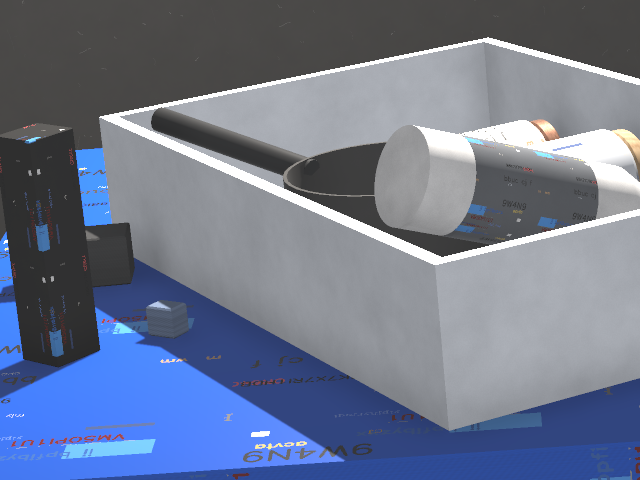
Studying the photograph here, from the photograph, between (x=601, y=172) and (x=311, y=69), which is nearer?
(x=601, y=172)

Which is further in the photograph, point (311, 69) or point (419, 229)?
point (311, 69)

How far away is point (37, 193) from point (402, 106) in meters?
0.534

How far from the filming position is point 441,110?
2.384 meters

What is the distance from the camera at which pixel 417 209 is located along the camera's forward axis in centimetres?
183.1

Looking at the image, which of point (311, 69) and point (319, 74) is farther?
point (311, 69)

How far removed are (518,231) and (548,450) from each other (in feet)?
0.741

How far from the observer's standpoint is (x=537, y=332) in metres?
1.770

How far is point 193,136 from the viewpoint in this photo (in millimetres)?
2183

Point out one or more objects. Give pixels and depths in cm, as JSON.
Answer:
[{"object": "block", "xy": [167, 319], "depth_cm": 200.1}]

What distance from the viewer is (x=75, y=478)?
1.733 meters

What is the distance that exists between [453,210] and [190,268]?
1.143ft

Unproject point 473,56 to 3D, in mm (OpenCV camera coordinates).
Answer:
(144, -172, 2388)

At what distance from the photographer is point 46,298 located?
1949mm

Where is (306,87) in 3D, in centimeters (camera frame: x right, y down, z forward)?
(-1.2, -13.9, 231.4)

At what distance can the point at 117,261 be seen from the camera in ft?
7.060

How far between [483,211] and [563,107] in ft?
1.489

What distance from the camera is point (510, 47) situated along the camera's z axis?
7.726 feet
